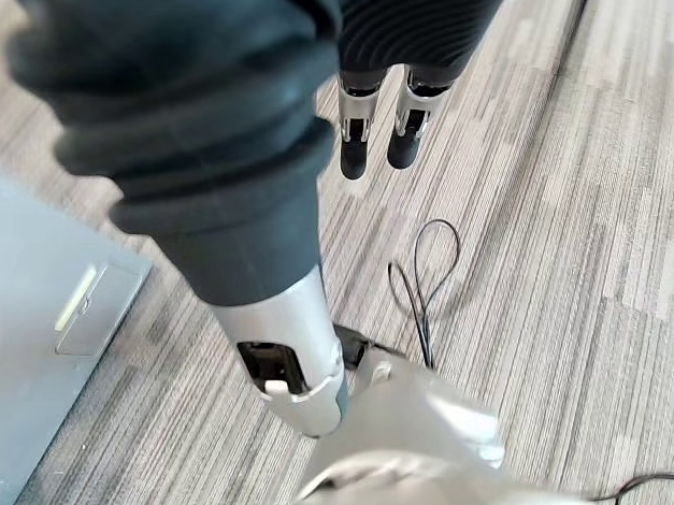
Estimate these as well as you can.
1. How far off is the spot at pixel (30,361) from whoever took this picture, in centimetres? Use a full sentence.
The distance between the lens and the spot at pixel (30,361) is 39.5 cm.
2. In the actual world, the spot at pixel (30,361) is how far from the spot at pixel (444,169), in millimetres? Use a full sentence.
The spot at pixel (30,361) and the spot at pixel (444,169) are 722 mm apart.
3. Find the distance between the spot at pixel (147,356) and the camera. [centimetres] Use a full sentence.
The estimated depth of the spot at pixel (147,356) from the camera is 54.4 cm.
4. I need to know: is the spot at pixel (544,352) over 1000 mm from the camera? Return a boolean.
False
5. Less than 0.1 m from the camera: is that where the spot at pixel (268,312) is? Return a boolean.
True
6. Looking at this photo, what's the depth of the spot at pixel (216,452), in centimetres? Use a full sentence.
From where the picture was taken, the spot at pixel (216,452) is about 50.4 cm away.
